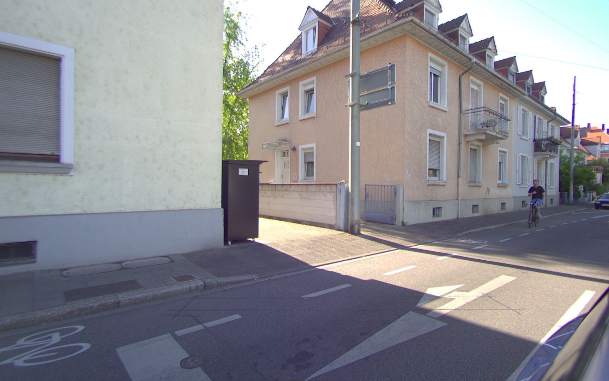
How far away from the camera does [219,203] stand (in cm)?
720

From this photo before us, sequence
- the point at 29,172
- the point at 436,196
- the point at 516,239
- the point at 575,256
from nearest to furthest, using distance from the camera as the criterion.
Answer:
the point at 29,172 < the point at 575,256 < the point at 516,239 < the point at 436,196

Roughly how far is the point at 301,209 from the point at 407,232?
147 inches

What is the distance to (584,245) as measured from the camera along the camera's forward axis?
28.1 feet

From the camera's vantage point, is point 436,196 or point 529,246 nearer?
point 529,246

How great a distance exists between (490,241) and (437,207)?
5.32 metres

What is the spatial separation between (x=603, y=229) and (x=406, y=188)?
7.59 m

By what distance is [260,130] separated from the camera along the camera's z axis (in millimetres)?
19922

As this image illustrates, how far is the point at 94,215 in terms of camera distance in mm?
5598

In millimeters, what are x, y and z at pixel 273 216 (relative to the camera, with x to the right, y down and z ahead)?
(-1079, 1161, 12848)

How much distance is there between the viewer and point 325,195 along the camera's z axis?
416 inches

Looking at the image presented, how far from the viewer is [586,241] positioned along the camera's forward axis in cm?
914

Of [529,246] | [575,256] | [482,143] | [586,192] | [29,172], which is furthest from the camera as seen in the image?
[586,192]

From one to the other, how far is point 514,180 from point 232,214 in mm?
19974

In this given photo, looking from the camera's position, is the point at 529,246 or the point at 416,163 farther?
the point at 416,163

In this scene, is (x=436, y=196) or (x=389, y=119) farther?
(x=436, y=196)

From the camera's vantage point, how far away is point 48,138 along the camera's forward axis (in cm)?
533

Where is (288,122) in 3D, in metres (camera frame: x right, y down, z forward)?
(-0.65, -3.47, 17.70)

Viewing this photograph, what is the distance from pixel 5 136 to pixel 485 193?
62.8 ft

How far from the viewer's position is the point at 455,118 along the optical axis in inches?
580

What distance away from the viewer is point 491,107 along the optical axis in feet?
48.1

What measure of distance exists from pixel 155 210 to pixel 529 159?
2508cm

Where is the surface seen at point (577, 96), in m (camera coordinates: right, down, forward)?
(27.02, -8.43, 30.71)
